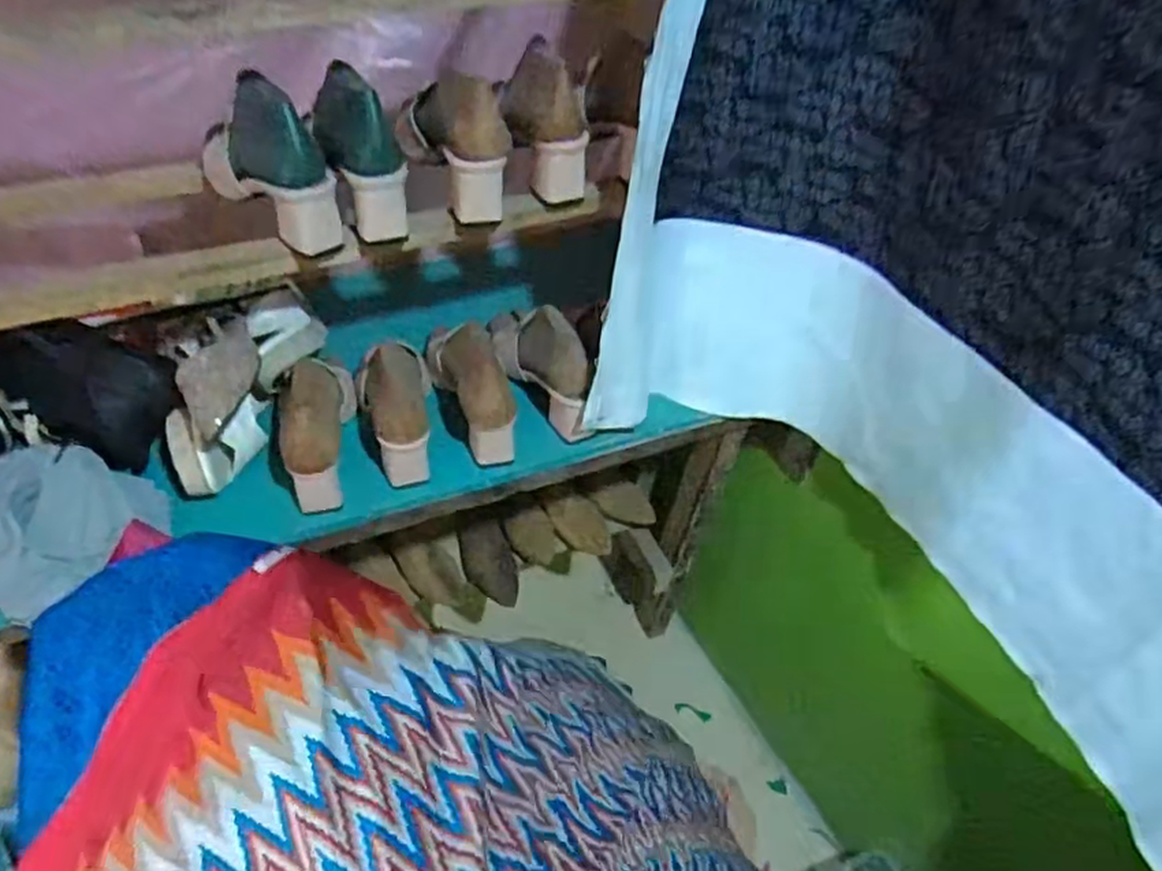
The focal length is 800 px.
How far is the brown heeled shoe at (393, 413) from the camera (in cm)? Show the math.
Opposite edges: (392, 341), (395, 488)
True size across the view ~ 16.5 cm
Apparent size = sqrt((395 - 392)**2 + (488 - 341)**2) = 147 px
Depth = focal length * true size / apparent size = 800 * 16.5 / 147 = 89.8 cm
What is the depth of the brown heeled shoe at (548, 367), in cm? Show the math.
Opposite edges: (514, 310), (579, 440)
True size across the view ~ 17.2 cm
Apparent size = sqrt((579 - 514)**2 + (440 - 310)**2) = 145 px
Depth = focal length * true size / apparent size = 800 * 17.2 / 145 = 94.9 cm
